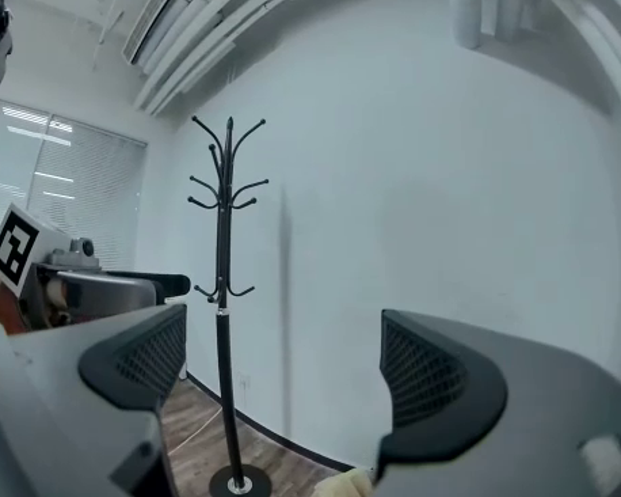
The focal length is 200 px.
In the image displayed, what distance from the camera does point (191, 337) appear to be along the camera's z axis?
149.5 centimetres

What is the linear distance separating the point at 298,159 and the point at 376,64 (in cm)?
60.1

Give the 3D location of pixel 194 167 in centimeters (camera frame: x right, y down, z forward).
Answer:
(-102.3, -69.4, 151.6)

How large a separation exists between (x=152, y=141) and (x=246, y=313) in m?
2.068

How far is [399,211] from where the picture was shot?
727 millimetres

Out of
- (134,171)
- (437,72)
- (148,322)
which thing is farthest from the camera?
(134,171)

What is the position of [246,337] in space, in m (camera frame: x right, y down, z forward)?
(-0.368, 0.541, 1.159)

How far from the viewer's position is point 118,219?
143.6 cm

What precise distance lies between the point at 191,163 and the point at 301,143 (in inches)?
48.57

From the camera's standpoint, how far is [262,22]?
3.551 feet

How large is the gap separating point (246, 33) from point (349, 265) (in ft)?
7.256

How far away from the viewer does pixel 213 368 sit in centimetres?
133.7

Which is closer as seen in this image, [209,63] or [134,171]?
[209,63]

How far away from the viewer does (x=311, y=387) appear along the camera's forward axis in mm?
938

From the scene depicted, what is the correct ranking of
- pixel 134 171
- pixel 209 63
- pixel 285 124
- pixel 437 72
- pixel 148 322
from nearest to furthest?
1. pixel 148 322
2. pixel 437 72
3. pixel 285 124
4. pixel 209 63
5. pixel 134 171

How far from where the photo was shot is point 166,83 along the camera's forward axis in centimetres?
119.4

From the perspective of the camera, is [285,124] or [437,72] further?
[285,124]

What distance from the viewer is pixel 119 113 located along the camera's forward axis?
48.60 inches

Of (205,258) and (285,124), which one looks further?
(205,258)

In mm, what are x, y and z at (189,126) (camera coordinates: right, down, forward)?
(-1255, -1243, 1637)

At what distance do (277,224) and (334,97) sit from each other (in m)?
0.709

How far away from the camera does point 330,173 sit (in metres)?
0.864

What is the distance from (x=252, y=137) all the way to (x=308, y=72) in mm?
525
